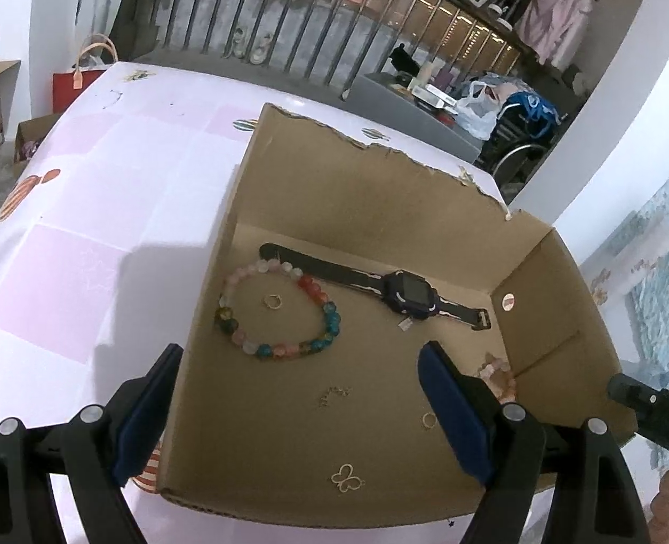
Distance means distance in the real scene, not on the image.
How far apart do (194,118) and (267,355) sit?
311 mm

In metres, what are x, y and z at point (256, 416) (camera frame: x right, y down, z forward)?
(-0.045, 0.087, 0.179)

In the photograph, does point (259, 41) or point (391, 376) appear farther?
point (259, 41)

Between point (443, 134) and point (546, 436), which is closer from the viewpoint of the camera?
point (546, 436)

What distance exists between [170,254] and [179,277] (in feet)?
0.073

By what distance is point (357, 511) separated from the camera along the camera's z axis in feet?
0.528

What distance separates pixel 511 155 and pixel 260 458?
71.63 inches

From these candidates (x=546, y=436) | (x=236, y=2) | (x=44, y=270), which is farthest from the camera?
(x=236, y=2)

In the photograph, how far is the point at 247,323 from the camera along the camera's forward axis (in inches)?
8.46

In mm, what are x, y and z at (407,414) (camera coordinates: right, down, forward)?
(55, 103, 220)

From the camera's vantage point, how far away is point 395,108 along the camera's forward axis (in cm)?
109.8

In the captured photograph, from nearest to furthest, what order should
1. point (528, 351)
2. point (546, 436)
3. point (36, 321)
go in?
point (546, 436)
point (36, 321)
point (528, 351)

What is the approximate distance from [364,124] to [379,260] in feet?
1.077

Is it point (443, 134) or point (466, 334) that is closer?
point (466, 334)

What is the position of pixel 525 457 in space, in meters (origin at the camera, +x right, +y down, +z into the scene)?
(0.044, 0.041, 0.056)

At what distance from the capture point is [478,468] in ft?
0.212

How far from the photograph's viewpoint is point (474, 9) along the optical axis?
1.508 m

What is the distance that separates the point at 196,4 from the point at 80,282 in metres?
2.251

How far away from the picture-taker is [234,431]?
0.550ft

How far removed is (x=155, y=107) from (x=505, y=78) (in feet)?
6.093

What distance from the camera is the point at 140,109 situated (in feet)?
1.053

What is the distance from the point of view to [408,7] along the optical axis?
1575 millimetres

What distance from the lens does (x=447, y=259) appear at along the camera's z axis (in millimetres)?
302
